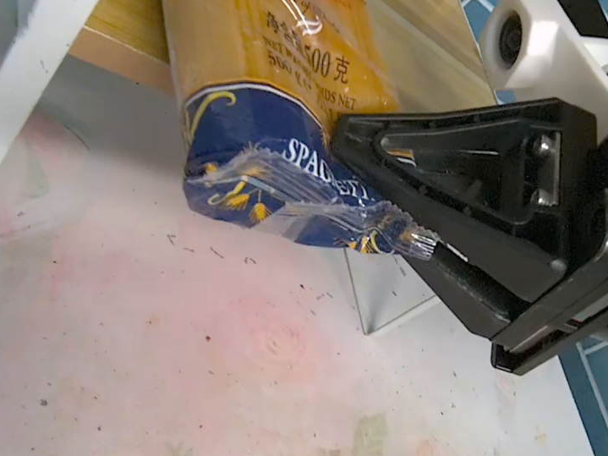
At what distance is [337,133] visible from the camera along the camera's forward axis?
171 mm

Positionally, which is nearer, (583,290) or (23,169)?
(583,290)

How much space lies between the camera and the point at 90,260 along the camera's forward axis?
1.106 feet

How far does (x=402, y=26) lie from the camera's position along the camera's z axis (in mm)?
344

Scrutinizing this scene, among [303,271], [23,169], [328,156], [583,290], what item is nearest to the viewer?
[583,290]

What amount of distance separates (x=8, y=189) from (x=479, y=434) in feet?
1.283

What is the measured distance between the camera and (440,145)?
0.591 ft

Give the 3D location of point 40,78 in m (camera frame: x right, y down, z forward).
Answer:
(-0.073, -0.039, 0.187)

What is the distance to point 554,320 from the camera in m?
0.161

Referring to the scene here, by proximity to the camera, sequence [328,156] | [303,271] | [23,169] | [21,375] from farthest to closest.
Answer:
[303,271] → [23,169] → [21,375] → [328,156]

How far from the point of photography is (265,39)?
179 mm

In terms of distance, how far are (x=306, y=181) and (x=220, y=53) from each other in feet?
0.132

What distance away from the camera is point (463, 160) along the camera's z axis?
184 millimetres

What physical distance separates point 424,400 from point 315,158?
344 millimetres

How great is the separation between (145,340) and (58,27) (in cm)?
19.3

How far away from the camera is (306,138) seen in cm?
16.5

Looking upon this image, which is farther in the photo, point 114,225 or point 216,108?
point 114,225

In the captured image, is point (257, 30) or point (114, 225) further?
point (114, 225)

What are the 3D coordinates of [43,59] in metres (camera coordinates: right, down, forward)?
(-0.070, -0.042, 0.182)

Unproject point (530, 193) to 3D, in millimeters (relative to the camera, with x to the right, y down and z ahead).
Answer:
(68, -9, 162)

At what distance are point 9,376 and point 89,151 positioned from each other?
0.454ft

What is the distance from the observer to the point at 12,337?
0.961 feet

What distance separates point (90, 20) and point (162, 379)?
196 mm
